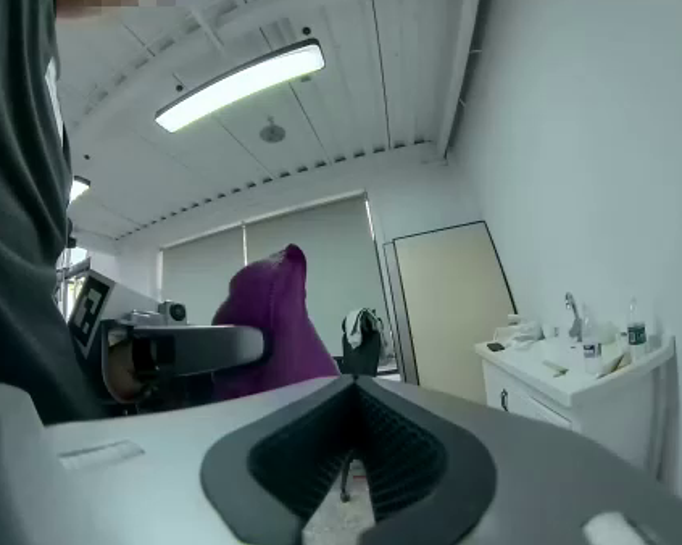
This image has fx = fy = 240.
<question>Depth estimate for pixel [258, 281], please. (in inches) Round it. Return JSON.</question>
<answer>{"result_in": 7}</answer>
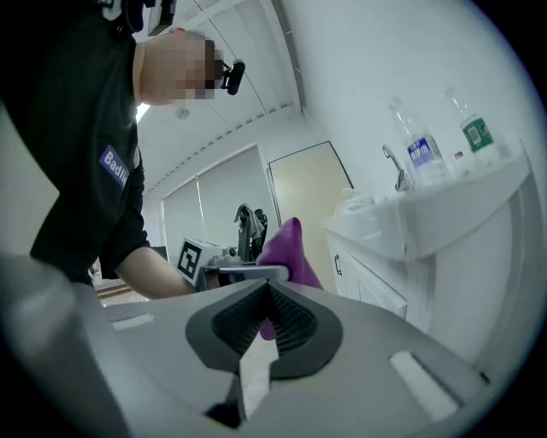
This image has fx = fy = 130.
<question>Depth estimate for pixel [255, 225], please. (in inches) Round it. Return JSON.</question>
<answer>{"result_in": 54}</answer>
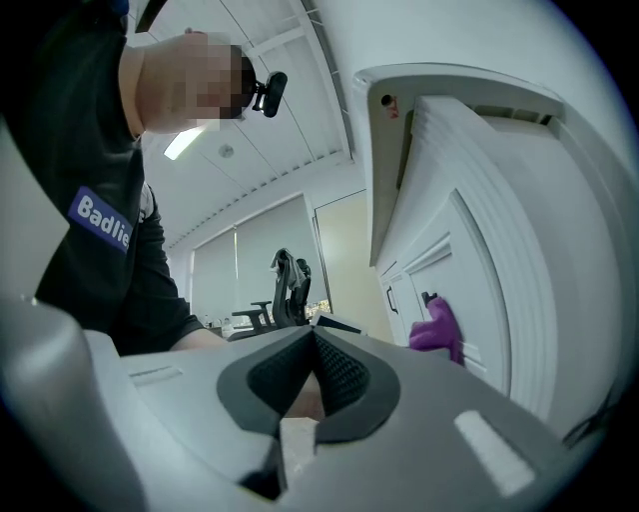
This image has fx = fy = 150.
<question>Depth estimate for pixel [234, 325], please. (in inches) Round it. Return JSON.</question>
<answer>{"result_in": 98}</answer>
